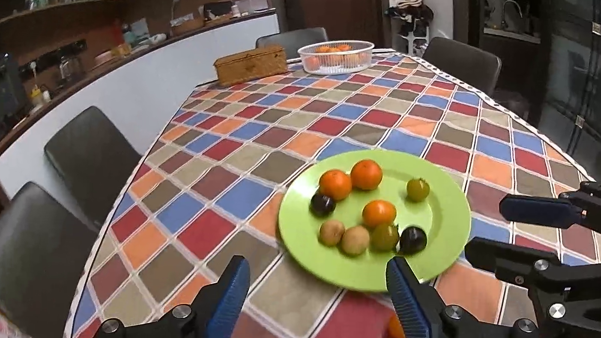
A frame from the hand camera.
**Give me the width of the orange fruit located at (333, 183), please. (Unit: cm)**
about 4.0 centimetres

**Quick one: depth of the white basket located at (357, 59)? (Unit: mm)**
about 763 millimetres

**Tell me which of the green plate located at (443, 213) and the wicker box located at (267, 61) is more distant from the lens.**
the wicker box

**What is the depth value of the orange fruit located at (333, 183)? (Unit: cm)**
about 31.0 centimetres

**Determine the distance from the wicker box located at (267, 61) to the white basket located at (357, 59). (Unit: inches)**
about 12.3 inches

